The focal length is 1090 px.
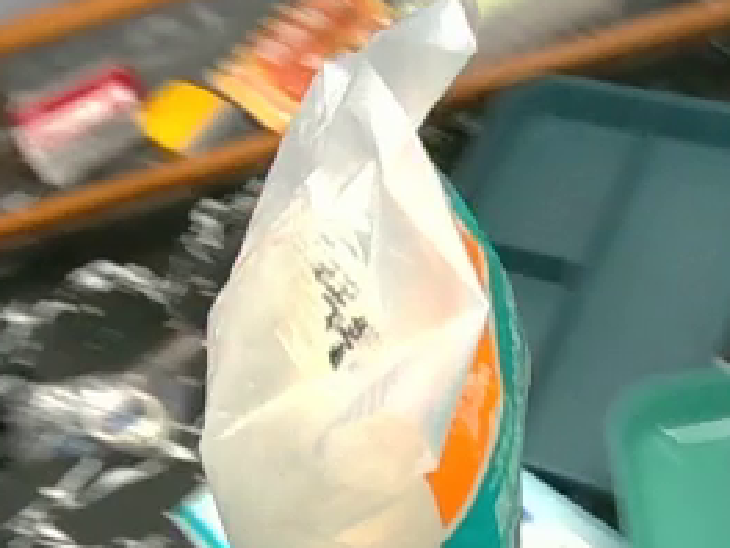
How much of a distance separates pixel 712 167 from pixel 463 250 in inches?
18.97

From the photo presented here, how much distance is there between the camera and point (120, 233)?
647mm

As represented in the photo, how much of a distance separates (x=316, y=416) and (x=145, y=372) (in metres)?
0.497

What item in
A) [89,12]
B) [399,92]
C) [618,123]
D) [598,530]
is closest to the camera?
[399,92]

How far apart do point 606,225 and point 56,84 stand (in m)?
0.367

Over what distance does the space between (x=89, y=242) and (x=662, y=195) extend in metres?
0.323

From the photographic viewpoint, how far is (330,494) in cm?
9.6

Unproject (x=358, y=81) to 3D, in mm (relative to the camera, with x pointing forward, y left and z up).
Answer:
(125, 0, 21)

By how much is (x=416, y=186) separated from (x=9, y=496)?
1.648 ft

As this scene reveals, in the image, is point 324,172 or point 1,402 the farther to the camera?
point 1,402

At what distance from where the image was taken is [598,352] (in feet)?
1.671

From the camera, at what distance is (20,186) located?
26.88 inches

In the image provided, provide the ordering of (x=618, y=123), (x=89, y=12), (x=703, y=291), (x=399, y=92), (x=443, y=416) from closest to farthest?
(x=443, y=416), (x=399, y=92), (x=703, y=291), (x=618, y=123), (x=89, y=12)

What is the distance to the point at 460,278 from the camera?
104mm

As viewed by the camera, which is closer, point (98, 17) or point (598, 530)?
point (598, 530)

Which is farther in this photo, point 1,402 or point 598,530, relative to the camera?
point 1,402

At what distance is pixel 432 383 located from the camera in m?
0.097

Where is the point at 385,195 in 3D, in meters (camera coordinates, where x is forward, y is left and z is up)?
(0.107, -0.002, 0.007)

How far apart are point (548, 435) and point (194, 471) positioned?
0.175 meters

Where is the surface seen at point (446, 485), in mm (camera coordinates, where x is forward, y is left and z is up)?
(97, -7, -19)

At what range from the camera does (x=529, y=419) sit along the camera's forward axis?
1.637ft

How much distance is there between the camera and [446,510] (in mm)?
97

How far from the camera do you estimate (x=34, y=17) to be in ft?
2.461
